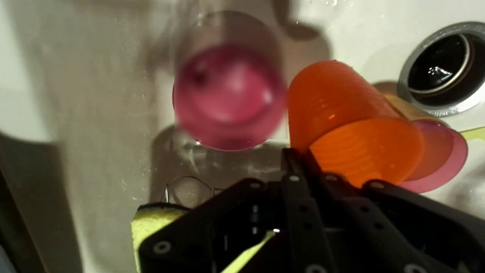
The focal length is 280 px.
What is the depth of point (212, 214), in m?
0.101
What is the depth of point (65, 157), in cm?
18.6
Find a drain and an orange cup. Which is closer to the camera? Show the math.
Drain: at (441, 78), depth ≈ 34.0 cm
Orange cup: at (364, 143), depth ≈ 20.0 cm
Depths: 20.0 < 34.0
Answer: orange cup
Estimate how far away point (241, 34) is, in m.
0.298
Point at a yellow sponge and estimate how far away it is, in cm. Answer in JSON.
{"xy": [154, 217], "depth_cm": 21.7}
